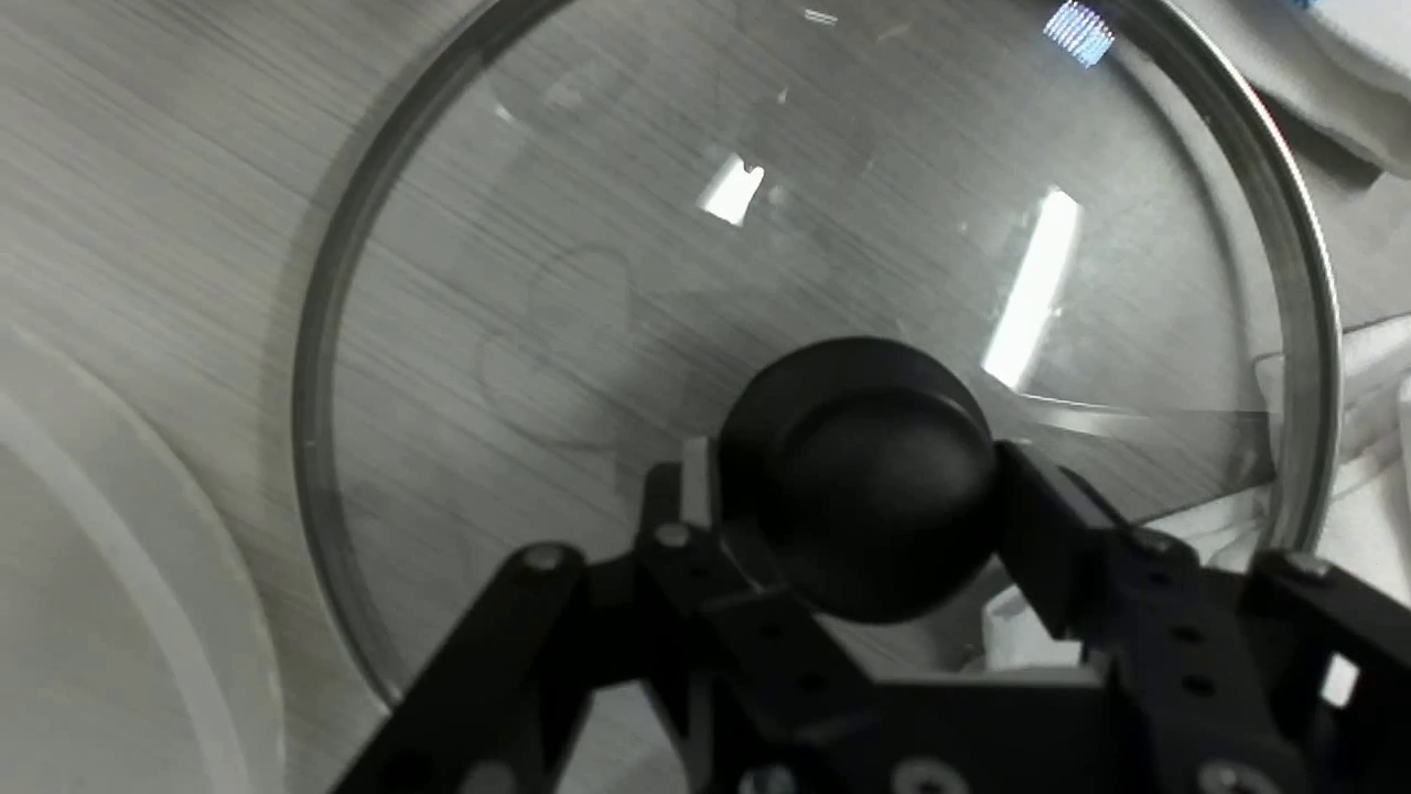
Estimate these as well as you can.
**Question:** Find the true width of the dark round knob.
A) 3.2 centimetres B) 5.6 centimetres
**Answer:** B

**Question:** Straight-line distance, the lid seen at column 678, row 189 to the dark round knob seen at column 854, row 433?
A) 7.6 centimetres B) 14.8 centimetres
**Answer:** A

